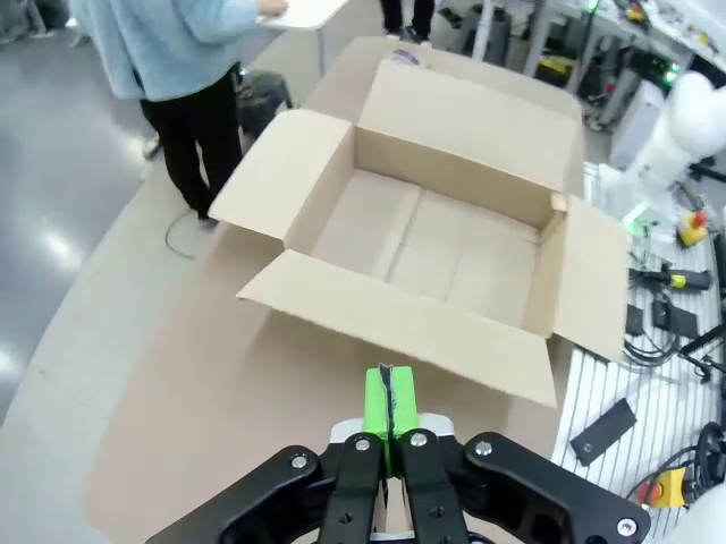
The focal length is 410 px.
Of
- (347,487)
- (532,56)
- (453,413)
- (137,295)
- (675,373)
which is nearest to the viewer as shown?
(347,487)

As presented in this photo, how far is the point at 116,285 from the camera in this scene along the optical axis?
1542 millimetres

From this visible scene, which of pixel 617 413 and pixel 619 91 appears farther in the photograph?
pixel 619 91

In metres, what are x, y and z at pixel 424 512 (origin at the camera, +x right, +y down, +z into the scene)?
(0.014, 0.051, 0.078)

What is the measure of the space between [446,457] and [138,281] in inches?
68.40

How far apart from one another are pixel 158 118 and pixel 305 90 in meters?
1.324

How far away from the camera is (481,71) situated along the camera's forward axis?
886 mm

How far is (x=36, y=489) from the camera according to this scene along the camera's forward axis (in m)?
1.109

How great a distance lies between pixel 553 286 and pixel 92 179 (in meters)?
2.228

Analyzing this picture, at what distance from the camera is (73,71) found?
2399 mm

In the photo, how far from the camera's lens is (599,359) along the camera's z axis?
0.709m

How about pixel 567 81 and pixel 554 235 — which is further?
pixel 567 81

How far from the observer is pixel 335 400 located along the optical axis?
1.714 feet

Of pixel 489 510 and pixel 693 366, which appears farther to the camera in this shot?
pixel 693 366

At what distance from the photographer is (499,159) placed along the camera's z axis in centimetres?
59.8

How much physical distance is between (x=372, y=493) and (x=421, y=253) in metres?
0.561

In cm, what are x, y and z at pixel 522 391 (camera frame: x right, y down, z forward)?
(15.1, 10.8, 35.7)

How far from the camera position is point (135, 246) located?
1635 millimetres

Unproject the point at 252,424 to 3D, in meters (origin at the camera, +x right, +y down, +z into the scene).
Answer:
(-0.143, 0.193, 0.502)

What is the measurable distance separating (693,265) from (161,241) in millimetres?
1926

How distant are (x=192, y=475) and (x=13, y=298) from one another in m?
1.830

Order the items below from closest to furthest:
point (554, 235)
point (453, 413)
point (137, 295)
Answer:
point (453, 413), point (554, 235), point (137, 295)

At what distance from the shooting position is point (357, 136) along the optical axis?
2.109 feet
